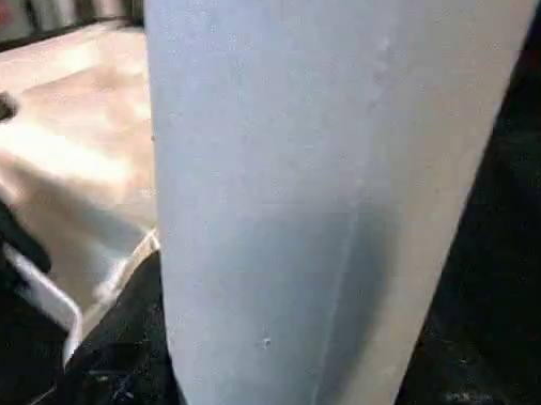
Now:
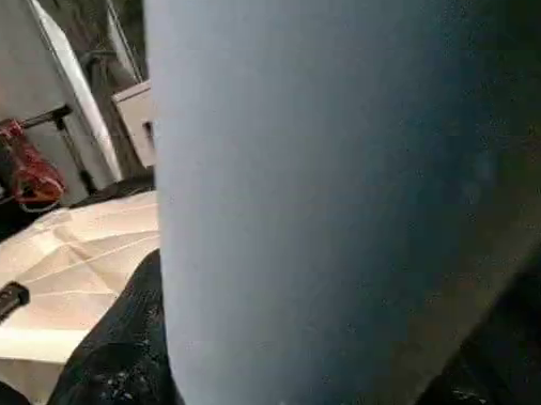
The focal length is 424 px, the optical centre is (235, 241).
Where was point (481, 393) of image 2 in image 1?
on the gripper
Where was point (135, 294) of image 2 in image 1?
on the gripper
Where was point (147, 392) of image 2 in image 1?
on the gripper
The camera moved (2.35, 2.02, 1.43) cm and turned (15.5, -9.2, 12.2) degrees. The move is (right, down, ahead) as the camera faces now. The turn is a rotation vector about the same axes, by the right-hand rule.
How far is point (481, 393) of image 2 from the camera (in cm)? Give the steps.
In image 1: it moves with the camera, so can't triangulate
Depth ≈ 6.4 cm
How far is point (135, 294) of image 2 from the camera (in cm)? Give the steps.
In image 1: it moves with the camera, so can't triangulate
Depth ≈ 8.1 cm
